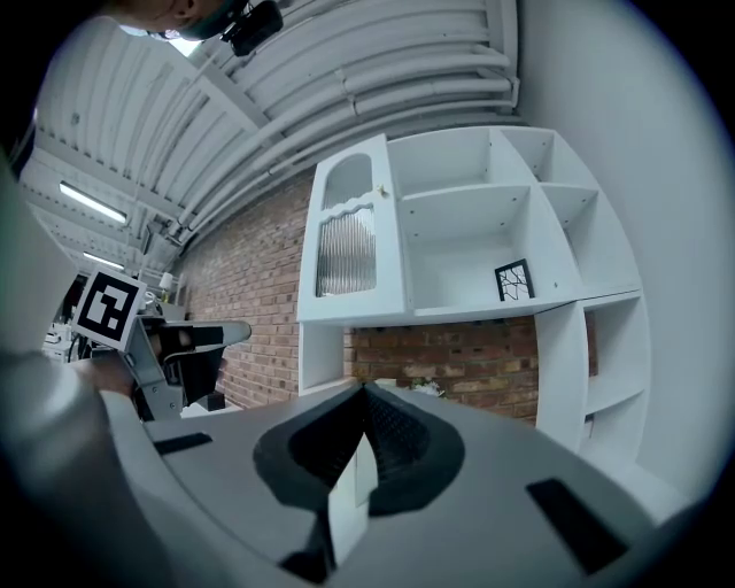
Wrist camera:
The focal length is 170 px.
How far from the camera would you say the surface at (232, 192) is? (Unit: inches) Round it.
Roughly 49 in.
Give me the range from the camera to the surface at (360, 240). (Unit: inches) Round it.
Roughly 17 in.
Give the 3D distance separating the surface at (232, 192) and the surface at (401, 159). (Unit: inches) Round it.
Roughly 63 in.
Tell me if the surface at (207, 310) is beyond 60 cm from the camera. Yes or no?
Yes.
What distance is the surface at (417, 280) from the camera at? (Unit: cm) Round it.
Roughly 61 cm.
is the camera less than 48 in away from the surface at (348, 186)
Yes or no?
Yes.
